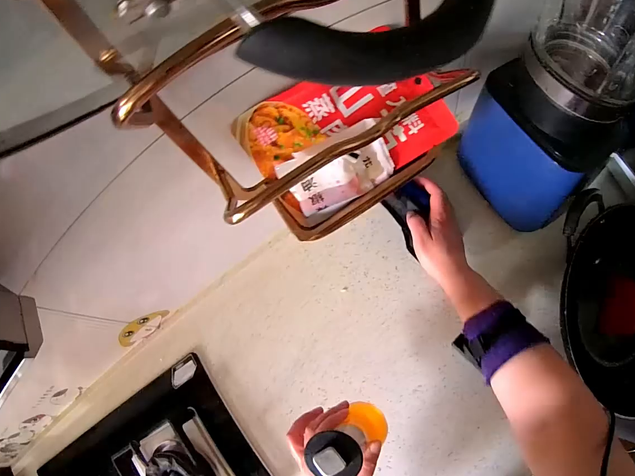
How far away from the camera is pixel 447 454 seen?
0.409 m

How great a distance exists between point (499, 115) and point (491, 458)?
0.491 metres

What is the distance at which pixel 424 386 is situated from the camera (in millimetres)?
443

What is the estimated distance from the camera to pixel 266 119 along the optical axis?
0.297 metres

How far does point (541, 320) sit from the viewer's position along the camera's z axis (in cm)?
41.4

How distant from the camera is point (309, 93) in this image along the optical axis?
11.24 inches

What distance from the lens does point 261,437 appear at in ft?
1.572

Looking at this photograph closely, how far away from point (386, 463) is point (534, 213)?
425mm

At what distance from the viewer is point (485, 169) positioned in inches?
16.96

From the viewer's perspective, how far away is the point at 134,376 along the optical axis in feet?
1.792

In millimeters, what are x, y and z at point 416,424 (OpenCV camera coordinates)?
(139, 272, 432)

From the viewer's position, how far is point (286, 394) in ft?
1.607

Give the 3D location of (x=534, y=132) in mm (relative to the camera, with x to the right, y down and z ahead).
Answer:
(239, -126, 317)

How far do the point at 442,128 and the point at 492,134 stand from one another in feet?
0.414

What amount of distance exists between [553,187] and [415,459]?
1.401 feet

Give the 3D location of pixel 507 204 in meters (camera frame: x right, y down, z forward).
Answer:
(0.274, -0.053, 0.443)
